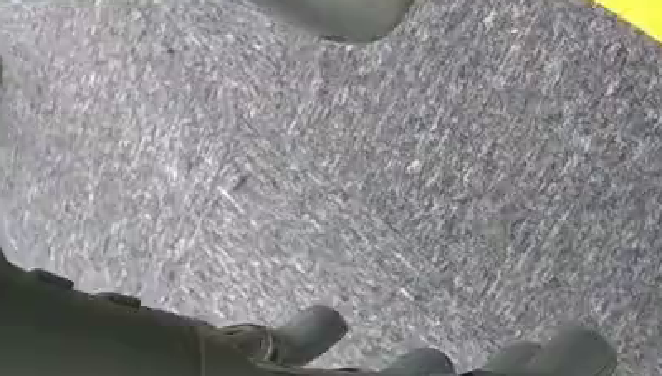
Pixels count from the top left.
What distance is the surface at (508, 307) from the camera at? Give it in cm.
Approximately 69.2cm
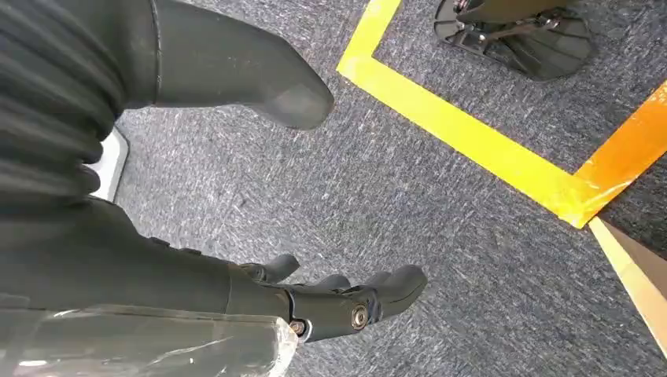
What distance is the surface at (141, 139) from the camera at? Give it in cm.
Approximately 116.5cm
